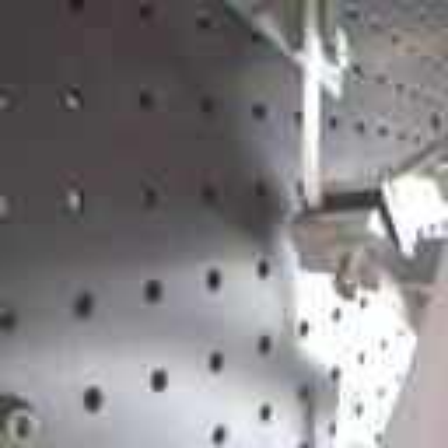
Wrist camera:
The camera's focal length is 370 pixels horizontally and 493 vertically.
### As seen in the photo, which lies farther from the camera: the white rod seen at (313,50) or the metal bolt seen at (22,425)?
the white rod

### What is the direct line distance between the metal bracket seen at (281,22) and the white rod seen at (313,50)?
2.4 centimetres

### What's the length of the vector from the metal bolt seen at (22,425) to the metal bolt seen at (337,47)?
17.6 centimetres

